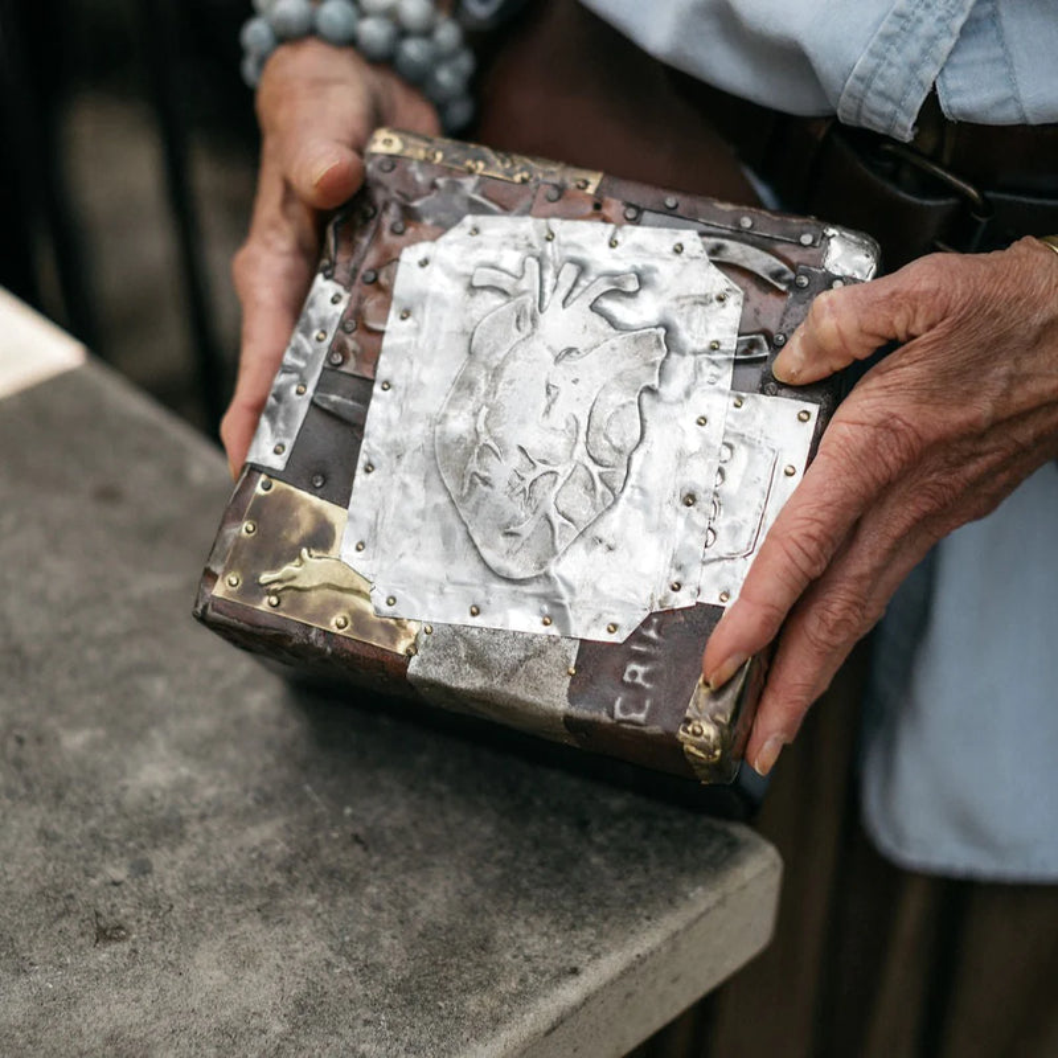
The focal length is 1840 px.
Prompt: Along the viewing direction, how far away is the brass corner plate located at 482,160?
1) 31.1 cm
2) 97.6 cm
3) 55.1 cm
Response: 3

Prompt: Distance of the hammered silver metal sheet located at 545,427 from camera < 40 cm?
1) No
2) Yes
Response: 1

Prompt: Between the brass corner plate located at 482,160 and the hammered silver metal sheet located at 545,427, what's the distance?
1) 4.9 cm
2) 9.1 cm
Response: 2

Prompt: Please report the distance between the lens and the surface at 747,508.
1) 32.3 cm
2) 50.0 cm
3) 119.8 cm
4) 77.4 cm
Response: 2

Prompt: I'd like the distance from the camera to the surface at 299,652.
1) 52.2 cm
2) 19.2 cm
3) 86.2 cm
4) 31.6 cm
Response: 1

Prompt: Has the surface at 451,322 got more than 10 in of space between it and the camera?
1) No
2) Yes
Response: 2

